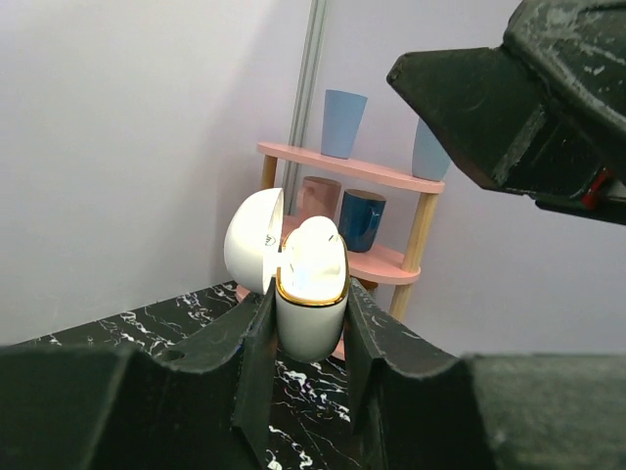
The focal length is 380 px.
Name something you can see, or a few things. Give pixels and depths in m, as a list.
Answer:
- case (311, 295): 0.110 m

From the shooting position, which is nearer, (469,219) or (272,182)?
(469,219)

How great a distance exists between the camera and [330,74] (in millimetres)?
919

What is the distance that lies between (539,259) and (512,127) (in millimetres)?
666

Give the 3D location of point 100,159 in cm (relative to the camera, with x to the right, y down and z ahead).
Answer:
(-35.2, -13.1, 62.2)

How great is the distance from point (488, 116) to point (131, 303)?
2.525 feet

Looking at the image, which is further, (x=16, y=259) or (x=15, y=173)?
(x=16, y=259)

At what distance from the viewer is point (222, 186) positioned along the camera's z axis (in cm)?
85.9

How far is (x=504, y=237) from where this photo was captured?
29.77 inches

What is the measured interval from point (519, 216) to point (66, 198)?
807mm

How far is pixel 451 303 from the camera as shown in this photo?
2.709 ft

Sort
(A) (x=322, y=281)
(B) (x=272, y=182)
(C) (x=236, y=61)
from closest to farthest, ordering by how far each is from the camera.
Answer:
(A) (x=322, y=281) → (C) (x=236, y=61) → (B) (x=272, y=182)

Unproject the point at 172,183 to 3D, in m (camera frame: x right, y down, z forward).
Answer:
(-0.279, -0.108, 0.750)

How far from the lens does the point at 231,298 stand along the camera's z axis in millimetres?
897

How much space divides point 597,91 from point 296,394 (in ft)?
2.001

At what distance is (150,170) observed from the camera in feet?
2.303

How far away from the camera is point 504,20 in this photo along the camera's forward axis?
0.710 m

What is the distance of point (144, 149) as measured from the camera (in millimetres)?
679
